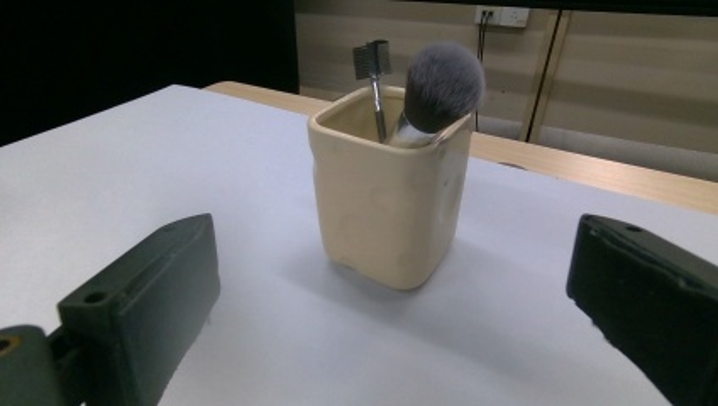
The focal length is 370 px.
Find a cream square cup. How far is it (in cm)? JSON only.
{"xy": [386, 188], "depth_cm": 19.4}
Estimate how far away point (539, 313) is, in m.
0.227
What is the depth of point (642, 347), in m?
0.071
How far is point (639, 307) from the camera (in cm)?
7.1
